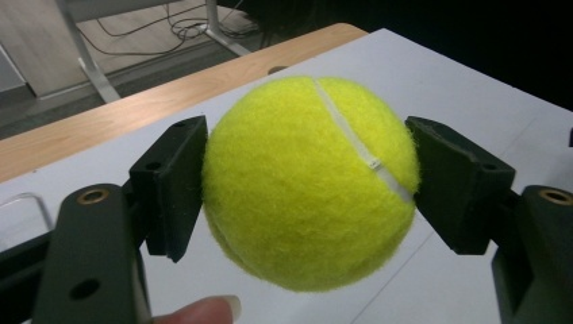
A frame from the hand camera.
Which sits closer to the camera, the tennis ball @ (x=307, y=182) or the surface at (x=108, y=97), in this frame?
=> The tennis ball @ (x=307, y=182) sits closer.
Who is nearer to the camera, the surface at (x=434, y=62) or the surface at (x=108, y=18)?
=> The surface at (x=434, y=62) is nearer.
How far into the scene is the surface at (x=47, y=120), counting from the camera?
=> The surface at (x=47, y=120) sits about 135.0 cm away.
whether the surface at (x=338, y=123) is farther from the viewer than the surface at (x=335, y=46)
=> No.
